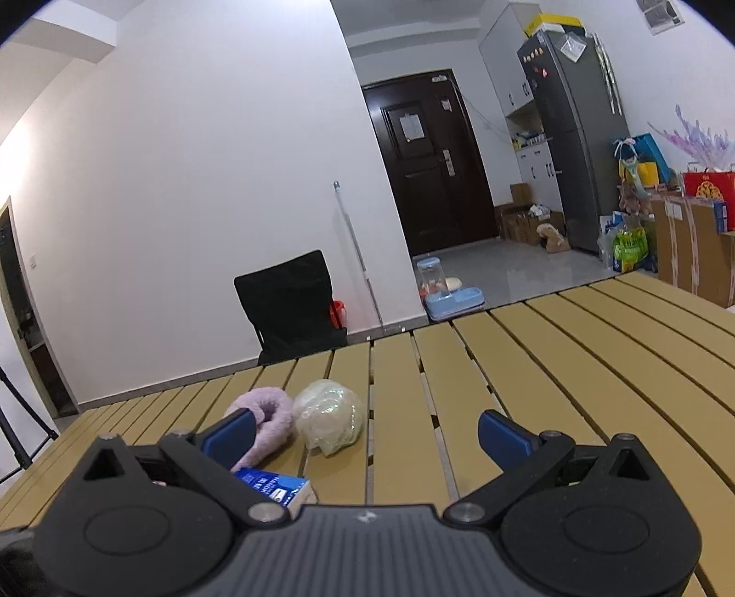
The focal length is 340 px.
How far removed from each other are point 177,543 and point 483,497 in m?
0.06

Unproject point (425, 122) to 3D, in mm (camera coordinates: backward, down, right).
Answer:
(-3348, -2408, 649)

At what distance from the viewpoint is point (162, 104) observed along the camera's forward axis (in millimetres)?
1344

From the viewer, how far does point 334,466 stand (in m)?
0.27

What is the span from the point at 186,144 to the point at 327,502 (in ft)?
6.28

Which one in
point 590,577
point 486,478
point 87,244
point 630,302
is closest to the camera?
point 590,577

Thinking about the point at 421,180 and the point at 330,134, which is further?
the point at 421,180

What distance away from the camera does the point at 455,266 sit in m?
3.02

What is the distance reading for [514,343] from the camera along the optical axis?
0.38m

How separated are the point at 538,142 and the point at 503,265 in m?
1.51

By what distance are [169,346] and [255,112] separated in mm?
1436

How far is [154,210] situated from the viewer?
1.56 metres

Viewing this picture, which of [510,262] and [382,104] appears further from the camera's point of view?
[382,104]

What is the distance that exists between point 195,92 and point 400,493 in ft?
6.70

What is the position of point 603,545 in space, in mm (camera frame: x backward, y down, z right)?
(-38, 36, 39)

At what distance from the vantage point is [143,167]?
147.3 cm

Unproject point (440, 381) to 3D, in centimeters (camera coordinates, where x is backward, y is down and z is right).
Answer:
(-35.1, 5.2, 7.5)

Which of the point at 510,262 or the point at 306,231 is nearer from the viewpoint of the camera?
the point at 306,231

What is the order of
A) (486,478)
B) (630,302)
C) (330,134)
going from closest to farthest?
(486,478) → (630,302) → (330,134)

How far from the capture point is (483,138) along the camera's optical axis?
11.034ft

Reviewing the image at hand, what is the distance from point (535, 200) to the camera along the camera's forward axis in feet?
10.96

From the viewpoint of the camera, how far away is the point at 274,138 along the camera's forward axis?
144.7cm

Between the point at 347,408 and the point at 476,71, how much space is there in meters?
4.41
